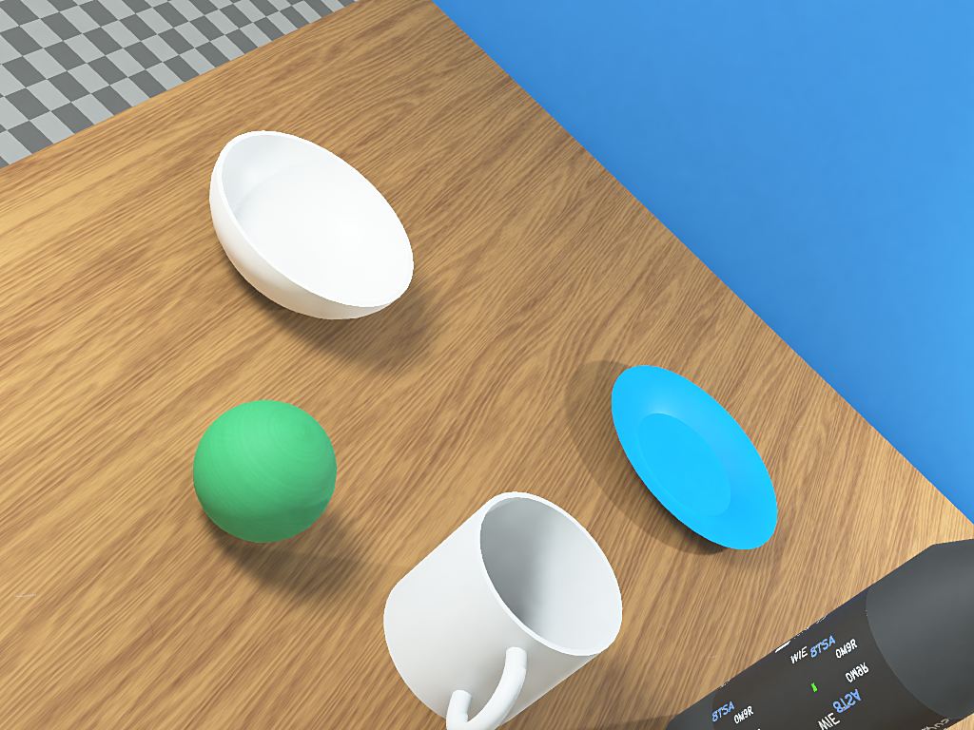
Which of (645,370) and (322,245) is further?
(645,370)

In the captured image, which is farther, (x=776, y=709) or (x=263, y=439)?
(x=776, y=709)

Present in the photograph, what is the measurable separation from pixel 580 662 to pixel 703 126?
0.602 metres

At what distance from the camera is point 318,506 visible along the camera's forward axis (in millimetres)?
639

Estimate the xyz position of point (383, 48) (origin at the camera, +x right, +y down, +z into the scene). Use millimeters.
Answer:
(-78, -238, 1044)

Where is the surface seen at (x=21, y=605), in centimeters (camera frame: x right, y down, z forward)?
(-19.1, 9.9, 56.9)

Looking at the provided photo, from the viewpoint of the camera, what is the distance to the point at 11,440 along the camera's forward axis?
0.617m

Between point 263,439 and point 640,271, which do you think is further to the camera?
point 640,271

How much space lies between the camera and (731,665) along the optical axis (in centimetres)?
84.0

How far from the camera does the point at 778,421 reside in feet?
3.500

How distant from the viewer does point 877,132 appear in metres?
1.084

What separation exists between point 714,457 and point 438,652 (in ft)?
1.209

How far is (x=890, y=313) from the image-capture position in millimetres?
1143

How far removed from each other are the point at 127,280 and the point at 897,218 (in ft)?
2.119

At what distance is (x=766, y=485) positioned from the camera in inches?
38.08

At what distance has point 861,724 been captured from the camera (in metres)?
0.672

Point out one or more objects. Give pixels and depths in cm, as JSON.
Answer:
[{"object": "mug", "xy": [477, 632], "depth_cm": 64.0}, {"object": "bowl", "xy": [307, 227], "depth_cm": 83.7}]

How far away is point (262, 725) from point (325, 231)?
0.334 m
